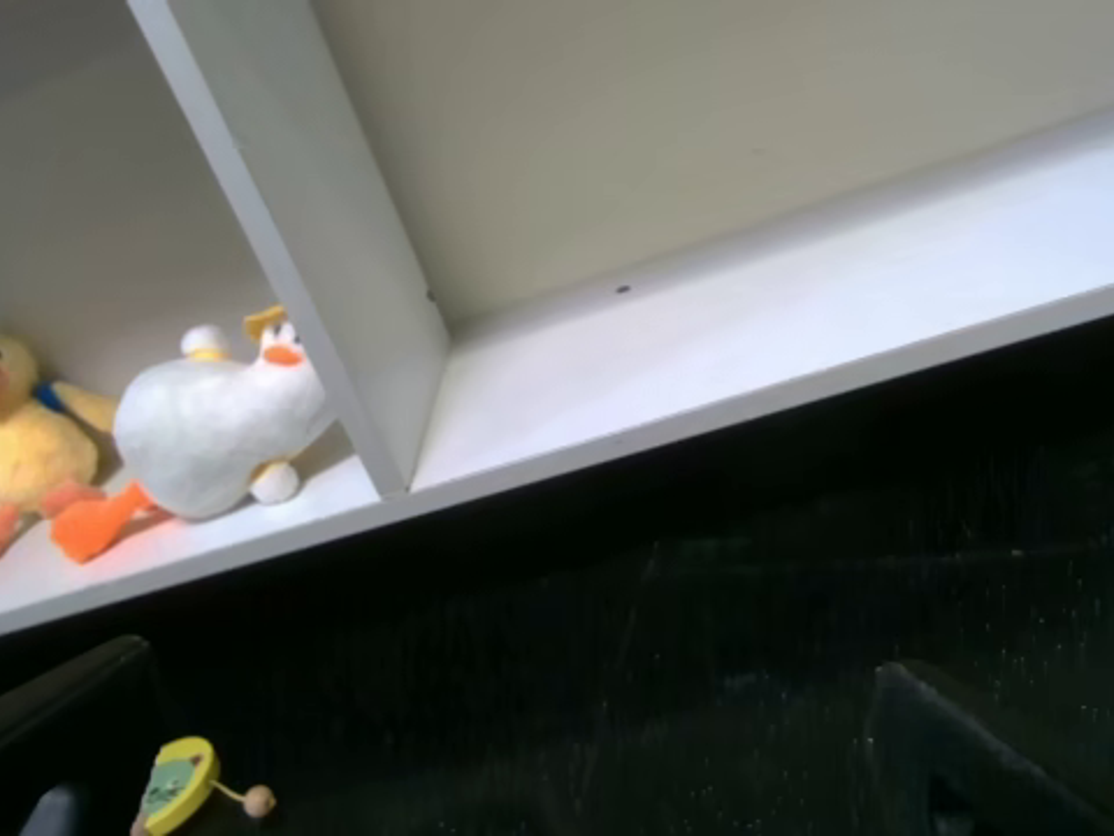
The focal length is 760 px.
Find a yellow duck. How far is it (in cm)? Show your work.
Location: (26, 451)
Endpoints: (4, 551), (28, 348)
Size in pixels = √((28 - 4)² + (551 - 348)²) = 204 px
Real size ≈ 11.7 cm
Distance = focal length · real size / size in pixels = 760 · 11.7 / 204 = 43.6 cm
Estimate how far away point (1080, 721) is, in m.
0.235
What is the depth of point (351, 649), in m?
0.391
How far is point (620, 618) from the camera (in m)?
0.341
